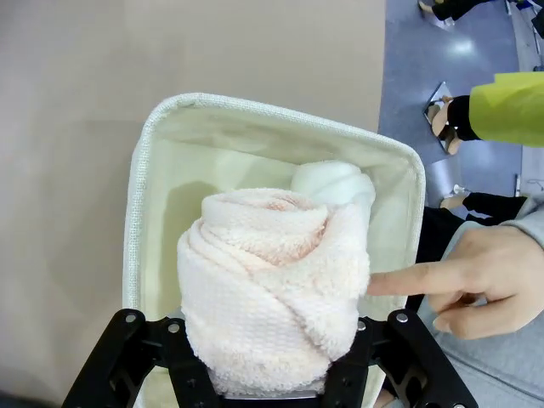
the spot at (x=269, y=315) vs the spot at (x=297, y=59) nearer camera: The spot at (x=269, y=315)
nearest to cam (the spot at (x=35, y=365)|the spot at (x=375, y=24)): The spot at (x=35, y=365)
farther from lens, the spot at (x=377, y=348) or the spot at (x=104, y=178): The spot at (x=104, y=178)
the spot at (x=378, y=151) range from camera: 23.7 cm
